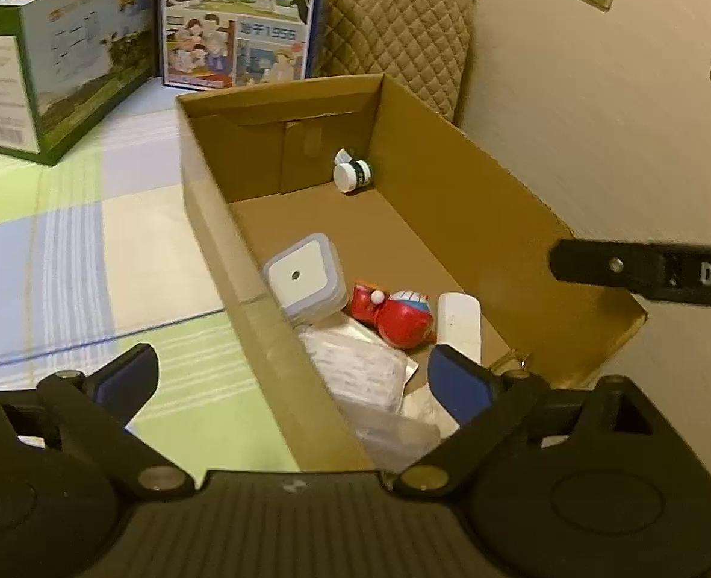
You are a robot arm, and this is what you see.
The depth gap between pixel (8,567) and the farther white oblong block at (459,323) is 0.337 m.
The depth gap between pixel (80,401) and the farther green-and-blue milk case at (56,56) is 0.281 m.
The depth gap between the white square night light at (302,281) and the farther small white-capped jar at (351,170) is 0.124 m.
Pixel (406,561) appears at a camera distance of 0.049 m.
Pixel (473,285) lies at roughly 0.407 m from the camera.
Pixel (265,93) is at a depth of 0.359 m.
The camera depth at pixel (239,100) is 0.352 m.
